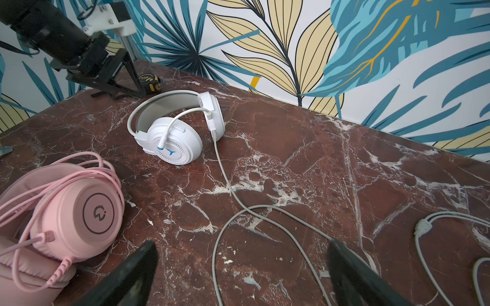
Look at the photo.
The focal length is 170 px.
Which way across the photo must the white headset seen at (169, 139) be dragged so that it reaches the pink over-ear headset seen at (72, 199)? Answer right or left.
left
Tell me if the white headset seen at (169, 139) is up or down from the pink over-ear headset seen at (72, 199) in this photo.
up
